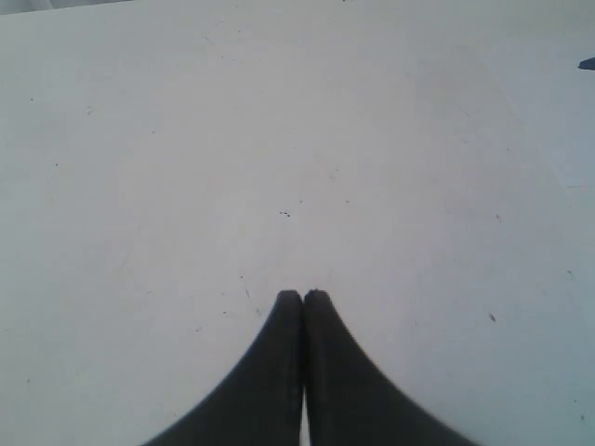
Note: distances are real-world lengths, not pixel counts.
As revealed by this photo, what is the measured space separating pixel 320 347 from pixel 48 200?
11.99 inches

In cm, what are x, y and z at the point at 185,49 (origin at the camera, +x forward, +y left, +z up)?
(48.4, 11.7, 16.0)

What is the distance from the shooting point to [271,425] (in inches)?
2.47

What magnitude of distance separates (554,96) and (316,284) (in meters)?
0.263

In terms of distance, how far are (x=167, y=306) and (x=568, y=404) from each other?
0.201 m

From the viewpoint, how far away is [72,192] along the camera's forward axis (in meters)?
0.334

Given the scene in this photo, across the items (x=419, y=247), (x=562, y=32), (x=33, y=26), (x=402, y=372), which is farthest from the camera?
(x=33, y=26)

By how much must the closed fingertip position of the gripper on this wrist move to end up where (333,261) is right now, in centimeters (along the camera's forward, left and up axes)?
(15.0, -2.0, -0.3)

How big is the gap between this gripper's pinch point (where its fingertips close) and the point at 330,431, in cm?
5.8

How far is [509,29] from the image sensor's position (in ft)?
1.531

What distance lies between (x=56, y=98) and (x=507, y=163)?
39.3 centimetres

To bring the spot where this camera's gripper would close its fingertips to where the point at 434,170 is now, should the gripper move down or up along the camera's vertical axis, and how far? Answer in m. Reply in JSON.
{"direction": "up", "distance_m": 0.054}

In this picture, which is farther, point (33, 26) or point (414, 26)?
point (33, 26)

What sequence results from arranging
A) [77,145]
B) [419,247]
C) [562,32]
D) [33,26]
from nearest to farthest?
[419,247] → [77,145] → [562,32] → [33,26]

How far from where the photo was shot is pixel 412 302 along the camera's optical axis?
0.246 metres

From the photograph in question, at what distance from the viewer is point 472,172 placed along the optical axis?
31.7 cm

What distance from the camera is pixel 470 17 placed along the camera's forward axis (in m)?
0.495

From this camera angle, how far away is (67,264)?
0.936 ft

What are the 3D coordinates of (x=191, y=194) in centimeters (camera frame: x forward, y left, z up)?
(32.4, 7.4, 0.5)

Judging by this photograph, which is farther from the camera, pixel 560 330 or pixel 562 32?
pixel 562 32

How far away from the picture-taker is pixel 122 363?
0.235 meters

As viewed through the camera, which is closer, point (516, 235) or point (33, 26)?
point (516, 235)

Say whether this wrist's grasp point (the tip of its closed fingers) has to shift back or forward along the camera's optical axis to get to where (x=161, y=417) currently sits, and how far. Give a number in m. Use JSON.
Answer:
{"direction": "forward", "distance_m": 0.094}

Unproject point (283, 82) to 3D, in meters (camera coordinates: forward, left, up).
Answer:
(0.427, 0.012, 0.112)

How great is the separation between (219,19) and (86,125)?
0.221 metres

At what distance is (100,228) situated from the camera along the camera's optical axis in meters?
0.306
